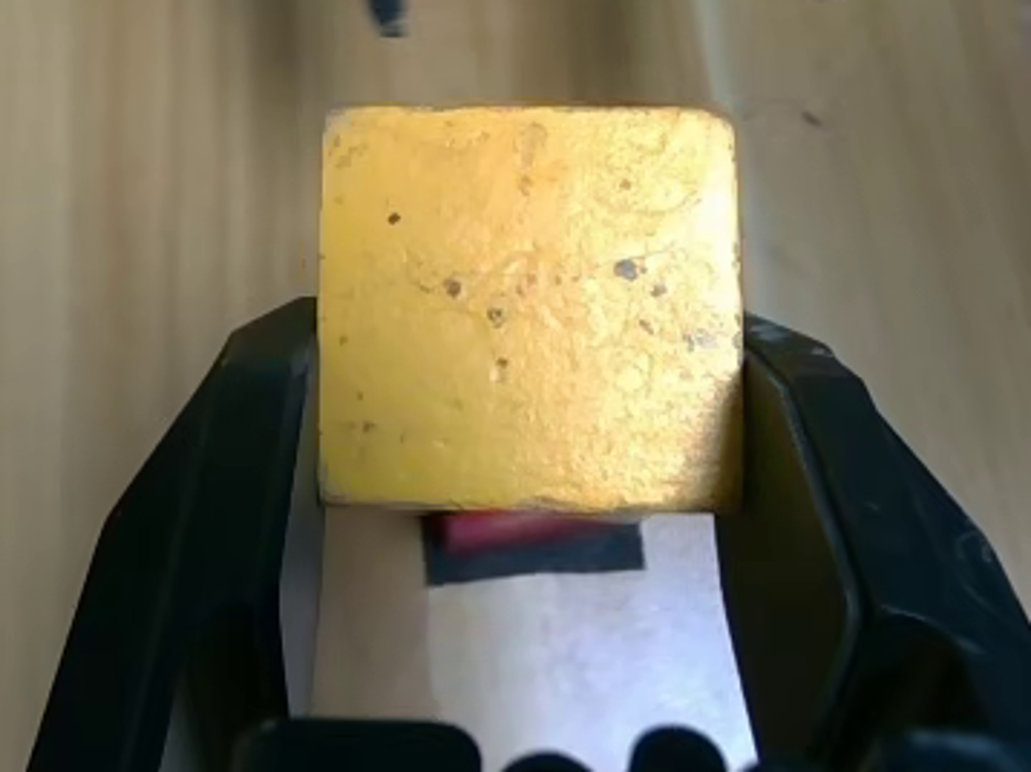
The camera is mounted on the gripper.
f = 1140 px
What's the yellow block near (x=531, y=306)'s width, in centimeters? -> Approximately 4.0 cm
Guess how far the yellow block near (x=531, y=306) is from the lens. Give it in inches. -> Approximately 4.2 in
